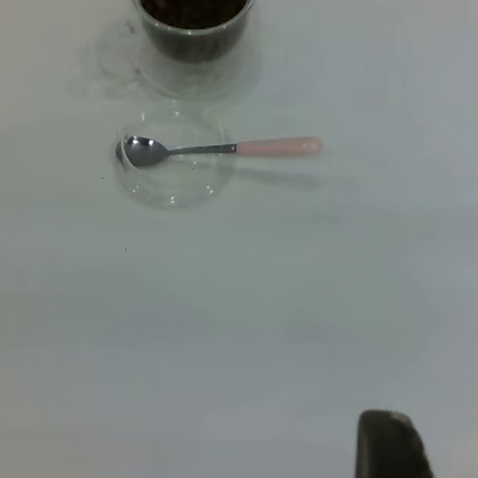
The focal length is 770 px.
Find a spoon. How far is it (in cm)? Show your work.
Position in the image: (143, 152)
Endpoints: (115, 152), (318, 152)
Apparent size = 318 - 115 = 203 px
Physical size: about 14.8 cm
Depth = focal length * physical size / apparent size = 770 * 14.8 / 203 = 56.1 cm
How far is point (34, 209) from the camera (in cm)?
54.2
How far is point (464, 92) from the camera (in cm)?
59.3
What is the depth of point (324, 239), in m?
0.531
